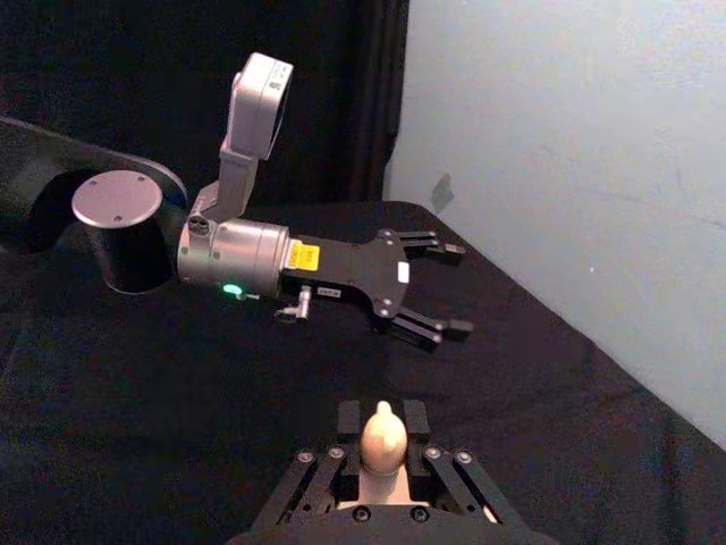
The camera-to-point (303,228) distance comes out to 71.1 cm.
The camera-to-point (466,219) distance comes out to 73.6 cm.
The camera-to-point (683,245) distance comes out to 41.9 cm.
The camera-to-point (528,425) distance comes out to 39.9 cm.
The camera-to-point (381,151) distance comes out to 94.2 cm.
